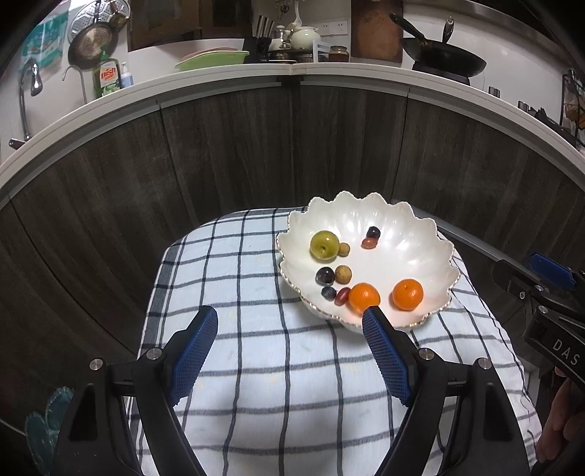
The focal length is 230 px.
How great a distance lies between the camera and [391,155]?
1.781 ft

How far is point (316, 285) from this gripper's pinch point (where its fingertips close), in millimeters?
206

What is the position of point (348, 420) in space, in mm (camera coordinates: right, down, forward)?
(67, 193, 192)

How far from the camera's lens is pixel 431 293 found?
0.913ft

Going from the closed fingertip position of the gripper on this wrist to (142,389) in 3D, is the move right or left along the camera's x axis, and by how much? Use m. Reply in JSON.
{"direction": "left", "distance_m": 0.048}

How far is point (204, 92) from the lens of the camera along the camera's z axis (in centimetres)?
42.0

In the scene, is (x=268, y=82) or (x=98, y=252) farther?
(x=268, y=82)

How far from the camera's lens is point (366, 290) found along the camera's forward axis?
0.275 meters

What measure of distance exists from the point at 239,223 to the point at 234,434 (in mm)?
387

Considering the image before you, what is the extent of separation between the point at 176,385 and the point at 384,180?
678 mm

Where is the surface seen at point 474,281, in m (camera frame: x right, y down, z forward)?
(0.592, 0.105, 0.533)

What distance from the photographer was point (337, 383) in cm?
23.0

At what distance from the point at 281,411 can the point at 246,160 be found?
631mm

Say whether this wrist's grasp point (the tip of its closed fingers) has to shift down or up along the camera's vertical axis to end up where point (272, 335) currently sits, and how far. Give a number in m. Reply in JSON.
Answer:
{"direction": "down", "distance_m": 0.081}

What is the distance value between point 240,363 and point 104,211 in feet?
1.397

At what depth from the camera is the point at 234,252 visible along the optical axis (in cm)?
39.9

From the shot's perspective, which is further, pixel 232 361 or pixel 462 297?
pixel 462 297

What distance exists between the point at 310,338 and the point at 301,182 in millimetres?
665

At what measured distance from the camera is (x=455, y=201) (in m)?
0.476

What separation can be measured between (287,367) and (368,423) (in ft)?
0.405

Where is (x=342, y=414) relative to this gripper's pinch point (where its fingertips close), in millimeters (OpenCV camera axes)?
(60, 153, 69)

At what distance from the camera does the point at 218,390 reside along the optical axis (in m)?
0.223

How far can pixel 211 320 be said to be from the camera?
10.4 cm

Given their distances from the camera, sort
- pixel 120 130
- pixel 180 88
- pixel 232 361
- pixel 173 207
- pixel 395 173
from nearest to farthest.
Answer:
pixel 232 361
pixel 120 130
pixel 180 88
pixel 173 207
pixel 395 173

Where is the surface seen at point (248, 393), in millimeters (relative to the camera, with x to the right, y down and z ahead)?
(-48, 171, 222)

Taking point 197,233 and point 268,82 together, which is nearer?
point 197,233

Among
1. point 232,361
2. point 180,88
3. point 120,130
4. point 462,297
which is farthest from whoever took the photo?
point 180,88
